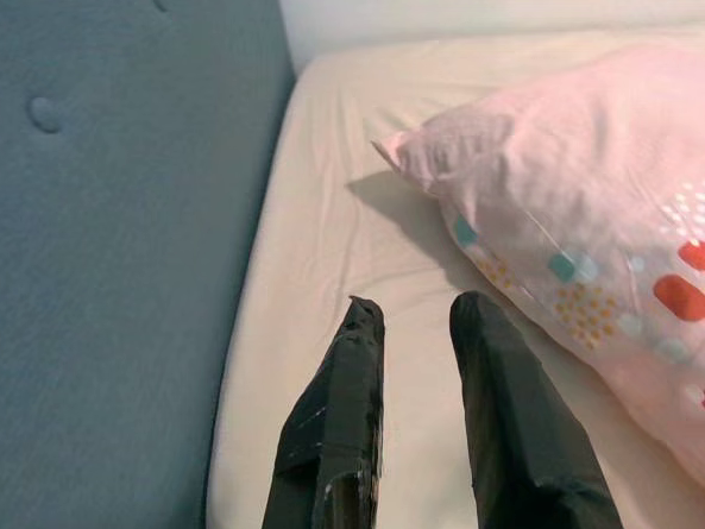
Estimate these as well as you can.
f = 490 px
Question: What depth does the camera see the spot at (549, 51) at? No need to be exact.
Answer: 853 millimetres from the camera.

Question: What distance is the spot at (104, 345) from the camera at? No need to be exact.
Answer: Close to 354 millimetres.

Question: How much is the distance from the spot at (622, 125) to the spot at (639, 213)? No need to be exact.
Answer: Roughly 104 millimetres in a straight line.

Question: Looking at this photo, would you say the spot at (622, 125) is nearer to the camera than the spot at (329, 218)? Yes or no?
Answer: yes

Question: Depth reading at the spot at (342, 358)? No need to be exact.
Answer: Roughly 82 millimetres from the viewpoint.

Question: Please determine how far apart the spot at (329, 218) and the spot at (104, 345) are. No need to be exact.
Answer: About 354 millimetres apart.

